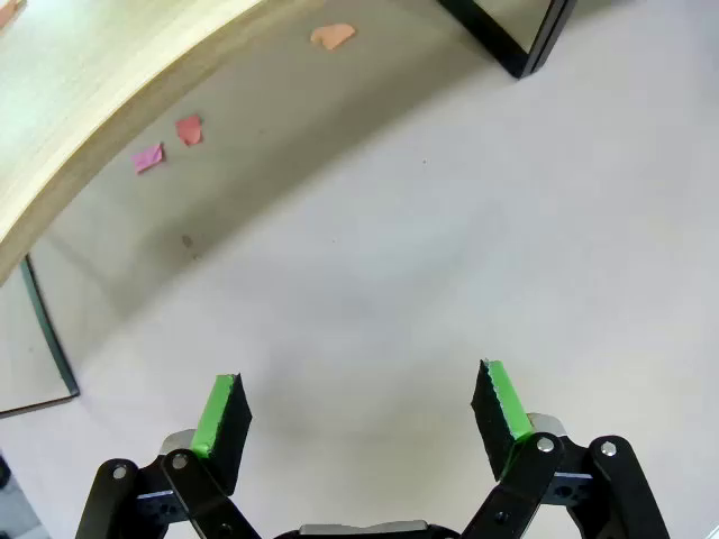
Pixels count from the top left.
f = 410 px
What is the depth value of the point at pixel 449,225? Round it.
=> 23 cm
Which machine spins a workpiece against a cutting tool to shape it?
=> A lathe
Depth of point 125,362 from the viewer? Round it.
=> 25 cm
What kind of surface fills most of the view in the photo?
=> It is a plain, pale, off-white surface with soft shadows on it.
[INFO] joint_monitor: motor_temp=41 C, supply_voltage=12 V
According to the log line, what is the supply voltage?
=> 12 V
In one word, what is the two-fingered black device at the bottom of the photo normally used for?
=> Gripping
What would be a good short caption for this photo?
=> Robot gripper near paper scraps and a curved wooden edge
